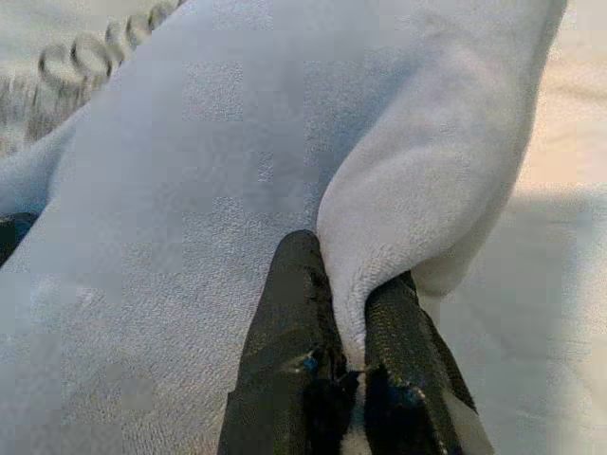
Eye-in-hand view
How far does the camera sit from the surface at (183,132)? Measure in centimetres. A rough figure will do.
11 centimeters
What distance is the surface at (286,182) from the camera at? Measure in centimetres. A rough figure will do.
10 centimeters
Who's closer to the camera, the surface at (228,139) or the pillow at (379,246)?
The pillow at (379,246)
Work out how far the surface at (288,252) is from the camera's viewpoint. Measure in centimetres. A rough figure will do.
8 centimeters
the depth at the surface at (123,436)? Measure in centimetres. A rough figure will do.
7 centimeters
